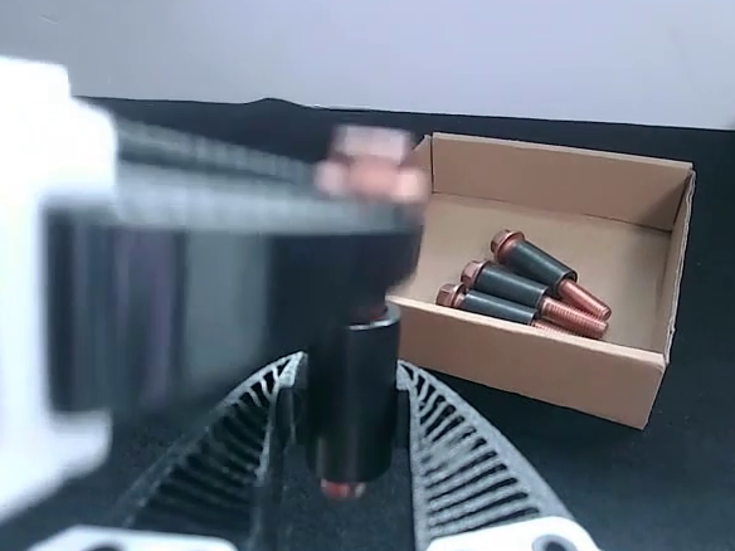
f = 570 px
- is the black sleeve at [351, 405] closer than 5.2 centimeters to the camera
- Nope.
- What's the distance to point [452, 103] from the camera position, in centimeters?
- 51.1 centimeters.
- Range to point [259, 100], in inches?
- 22.7 inches.
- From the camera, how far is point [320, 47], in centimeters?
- 52.0 centimeters.
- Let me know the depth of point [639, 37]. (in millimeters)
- 429 millimeters.
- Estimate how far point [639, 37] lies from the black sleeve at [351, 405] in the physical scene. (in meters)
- 0.427 meters.
